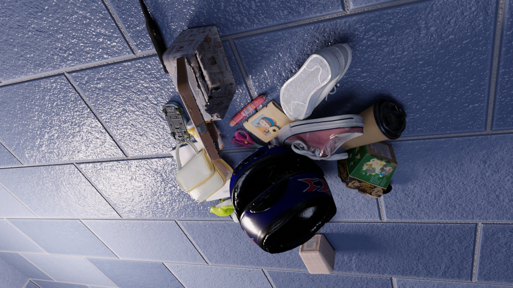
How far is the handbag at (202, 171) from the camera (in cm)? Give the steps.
Opposite edges: (195, 143), (195, 200)
True size parallel to the image plane ≈ 16.7 cm
Apparent size = 200 − 143 = 57 px
Focal length ≈ 370 px
Distance from the camera = focal length × true size ÷ apparent size = 370 × 16.7 ÷ 57 = 108.4 cm
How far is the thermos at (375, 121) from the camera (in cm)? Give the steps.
Opposite edges: (343, 144), (403, 131)
True size parallel to the image plane ≈ 13.8 cm
Apparent size = √((403 − 343)² + (144 − 131)²) = 61 px
Distance from the camera = focal length × true size ÷ apparent size = 370 × 13.8 ÷ 61 = 83.7 cm
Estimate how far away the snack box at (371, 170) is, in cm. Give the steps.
Opposite edges: (337, 165), (397, 165)
True size parallel to the image plane ≈ 14.6 cm
Apparent size = 397 − 337 = 60 px
Distance from the camera = focal length × true size ÷ apparent size = 370 × 14.6 ÷ 60 = 90.0 cm
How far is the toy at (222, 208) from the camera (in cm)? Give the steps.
Opposite edges: (210, 208), (233, 208)
True size parallel to the image plane ≈ 7.9 cm
Apparent size = 233 − 210 = 23 px
Distance from the camera = focal length × true size ÷ apparent size = 370 × 7.9 ÷ 23 = 127.1 cm
